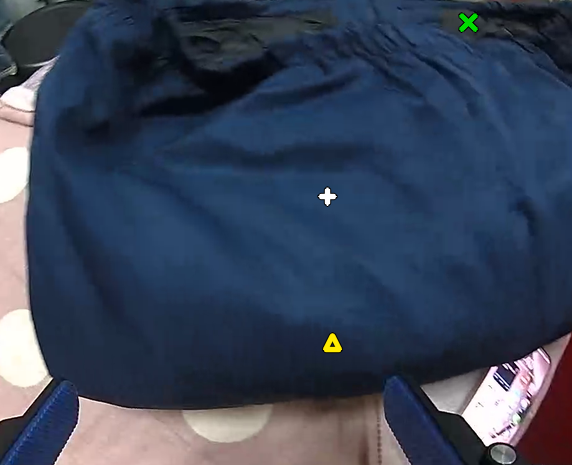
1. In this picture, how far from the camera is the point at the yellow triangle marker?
I'd estimate 18.4 cm.
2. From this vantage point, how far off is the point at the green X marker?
Maybe 36.8 cm.
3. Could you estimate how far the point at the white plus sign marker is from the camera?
Depth: 20.8 cm.
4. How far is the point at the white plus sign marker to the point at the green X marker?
Close to 35.0 cm.
